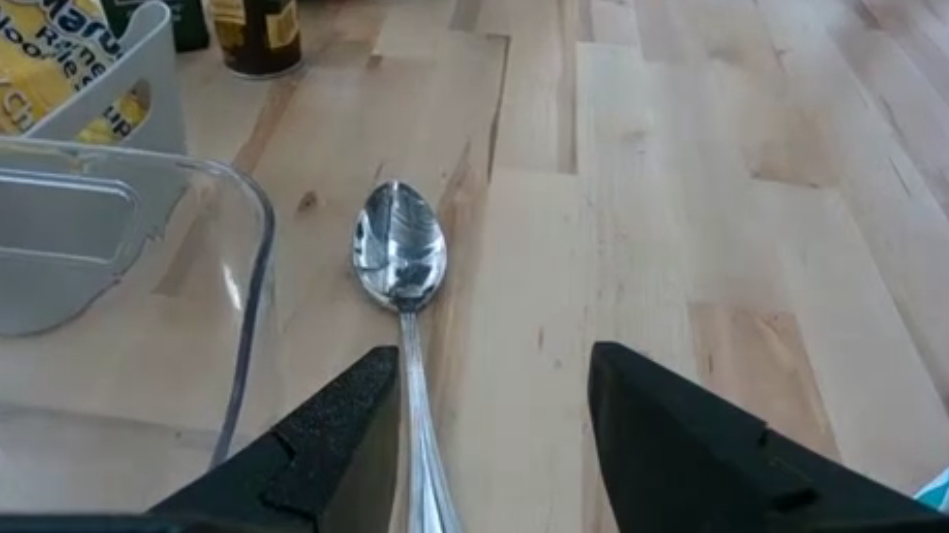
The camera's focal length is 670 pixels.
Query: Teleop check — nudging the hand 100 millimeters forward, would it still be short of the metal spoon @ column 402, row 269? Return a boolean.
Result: True
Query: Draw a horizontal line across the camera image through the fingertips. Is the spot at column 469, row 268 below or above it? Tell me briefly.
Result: In the camera image, the spot at column 469, row 268 is above the fingertips.
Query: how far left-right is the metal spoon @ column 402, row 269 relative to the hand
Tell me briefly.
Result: Something like 24 millimeters left.
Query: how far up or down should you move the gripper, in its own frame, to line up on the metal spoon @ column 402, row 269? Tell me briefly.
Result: Shift 42 millimeters down.
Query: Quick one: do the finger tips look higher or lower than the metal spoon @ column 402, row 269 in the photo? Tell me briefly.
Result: In the photo, the finger tips appear lower than the metal spoon @ column 402, row 269.
